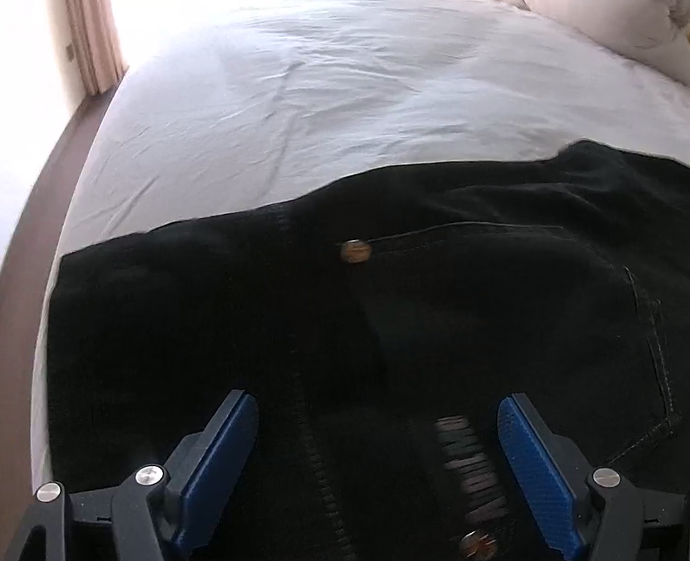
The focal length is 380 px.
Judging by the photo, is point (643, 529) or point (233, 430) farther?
point (233, 430)

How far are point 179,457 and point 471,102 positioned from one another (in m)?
0.403

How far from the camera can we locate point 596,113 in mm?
406

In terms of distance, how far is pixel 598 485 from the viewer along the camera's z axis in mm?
58

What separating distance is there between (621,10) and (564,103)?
726 mm

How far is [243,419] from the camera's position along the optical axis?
10.8 centimetres

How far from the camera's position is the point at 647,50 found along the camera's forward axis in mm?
683

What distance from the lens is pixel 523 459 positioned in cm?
8.6

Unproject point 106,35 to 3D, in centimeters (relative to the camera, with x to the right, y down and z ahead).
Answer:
(-146.0, -145.2, 158.6)

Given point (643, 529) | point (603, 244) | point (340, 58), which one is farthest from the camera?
point (340, 58)

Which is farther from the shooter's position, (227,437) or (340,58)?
(340,58)

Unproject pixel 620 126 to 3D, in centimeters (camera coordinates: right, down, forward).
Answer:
(37.0, -22.0, 39.4)

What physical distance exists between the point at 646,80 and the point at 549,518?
1085mm

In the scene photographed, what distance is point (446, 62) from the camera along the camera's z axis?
45.1 centimetres

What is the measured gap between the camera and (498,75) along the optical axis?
441 millimetres

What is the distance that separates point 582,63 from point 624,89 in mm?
108

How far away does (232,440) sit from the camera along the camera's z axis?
0.317ft

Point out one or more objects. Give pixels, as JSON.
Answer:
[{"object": "black pants", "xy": [514, 320]}, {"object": "brass button", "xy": [355, 251]}, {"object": "woven label", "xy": [473, 473]}, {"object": "bed", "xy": [358, 83]}]
